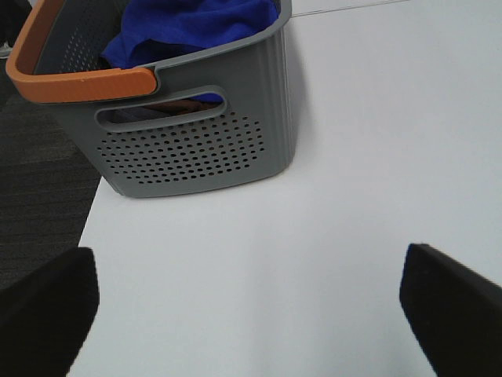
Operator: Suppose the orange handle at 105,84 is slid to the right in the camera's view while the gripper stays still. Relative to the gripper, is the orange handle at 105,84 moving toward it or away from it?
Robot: toward it
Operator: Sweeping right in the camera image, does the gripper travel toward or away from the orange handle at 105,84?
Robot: away from
